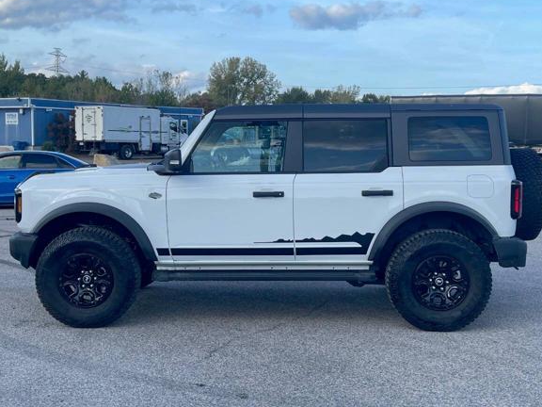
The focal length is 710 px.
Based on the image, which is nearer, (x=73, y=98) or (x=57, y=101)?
(x=57, y=101)

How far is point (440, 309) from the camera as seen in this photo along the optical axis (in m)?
6.50

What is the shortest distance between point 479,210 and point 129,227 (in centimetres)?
323

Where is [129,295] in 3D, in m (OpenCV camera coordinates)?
(-1.32, 0.85, 6.57)

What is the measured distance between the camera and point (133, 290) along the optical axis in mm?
6592

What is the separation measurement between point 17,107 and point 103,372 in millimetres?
38935

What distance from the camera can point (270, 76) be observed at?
5444cm

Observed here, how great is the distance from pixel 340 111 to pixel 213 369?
8.90ft

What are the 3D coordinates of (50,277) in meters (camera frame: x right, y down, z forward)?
(-2.04, 0.68, 6.53)

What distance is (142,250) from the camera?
659 centimetres

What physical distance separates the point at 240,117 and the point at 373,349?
244 centimetres

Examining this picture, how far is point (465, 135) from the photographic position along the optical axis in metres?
6.63

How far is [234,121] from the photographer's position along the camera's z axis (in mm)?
6653

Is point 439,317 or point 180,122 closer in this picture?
point 439,317

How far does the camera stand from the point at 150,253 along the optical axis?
6573 millimetres

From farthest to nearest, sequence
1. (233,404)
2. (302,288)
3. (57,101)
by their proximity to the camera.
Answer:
(57,101) → (302,288) → (233,404)

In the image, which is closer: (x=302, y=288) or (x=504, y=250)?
(x=504, y=250)

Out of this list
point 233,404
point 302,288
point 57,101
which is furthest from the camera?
point 57,101

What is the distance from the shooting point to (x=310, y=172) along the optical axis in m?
6.53

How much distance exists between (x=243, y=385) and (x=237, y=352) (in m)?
0.80

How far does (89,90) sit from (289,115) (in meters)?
64.8

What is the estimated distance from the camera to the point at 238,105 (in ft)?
22.8

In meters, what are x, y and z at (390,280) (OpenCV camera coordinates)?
(1.09, 0.70, 6.46)
